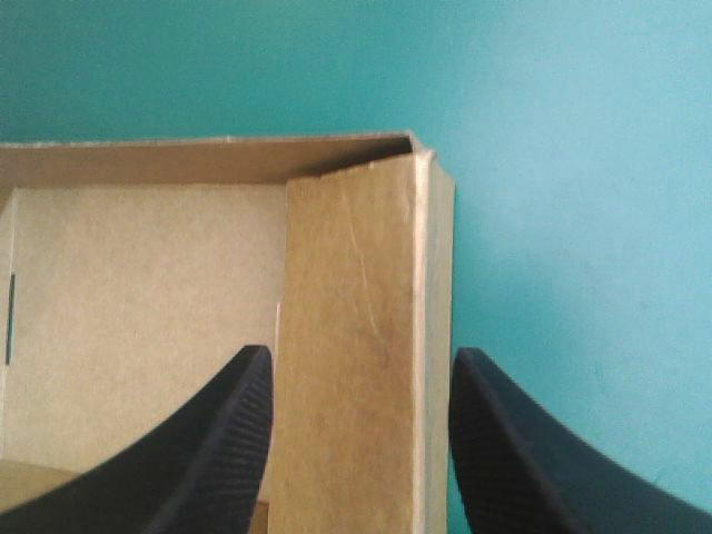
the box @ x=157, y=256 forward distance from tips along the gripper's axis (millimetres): 194
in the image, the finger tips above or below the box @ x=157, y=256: below
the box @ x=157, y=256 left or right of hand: left
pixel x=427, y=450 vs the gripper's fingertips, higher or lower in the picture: lower
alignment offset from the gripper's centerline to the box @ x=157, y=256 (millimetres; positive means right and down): [-117, 48]
